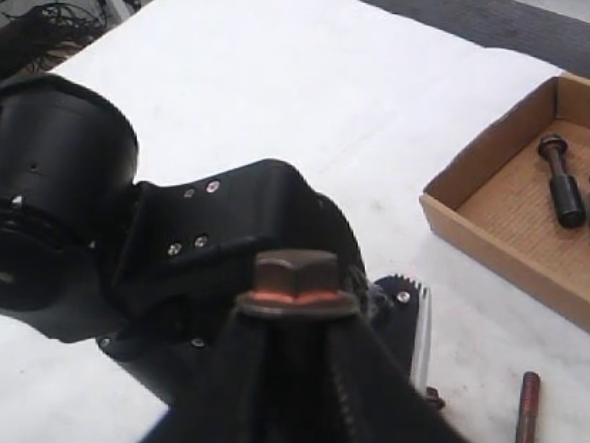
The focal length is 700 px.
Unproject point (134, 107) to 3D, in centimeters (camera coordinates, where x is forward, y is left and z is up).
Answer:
(71.7, 16.7, 11.8)

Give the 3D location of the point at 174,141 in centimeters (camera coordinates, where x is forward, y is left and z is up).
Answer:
(66.1, 11.5, 7.6)

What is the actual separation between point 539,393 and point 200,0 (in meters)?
0.601

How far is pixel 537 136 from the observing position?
1.734 feet

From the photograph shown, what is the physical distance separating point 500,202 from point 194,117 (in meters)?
0.314

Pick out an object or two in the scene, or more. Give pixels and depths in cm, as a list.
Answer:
- copper bolt (295, 282): 10.8 cm
- cardboard box (519, 267): 43.4 cm
- spare bolt (523, 423): 39.7 cm

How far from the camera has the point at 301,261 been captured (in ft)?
0.363

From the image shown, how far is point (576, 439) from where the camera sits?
0.391 m

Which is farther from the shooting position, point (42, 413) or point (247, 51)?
point (247, 51)

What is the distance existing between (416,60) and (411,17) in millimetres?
70

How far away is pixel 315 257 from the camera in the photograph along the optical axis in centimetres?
11.3

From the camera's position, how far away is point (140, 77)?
74.9cm

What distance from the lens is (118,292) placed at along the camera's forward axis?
0.253 metres

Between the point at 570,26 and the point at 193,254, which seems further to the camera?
the point at 570,26

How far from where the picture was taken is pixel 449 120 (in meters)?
0.570

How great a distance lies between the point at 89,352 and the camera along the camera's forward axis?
0.527 meters

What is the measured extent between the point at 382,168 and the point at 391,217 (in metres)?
0.052

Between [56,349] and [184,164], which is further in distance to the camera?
[184,164]
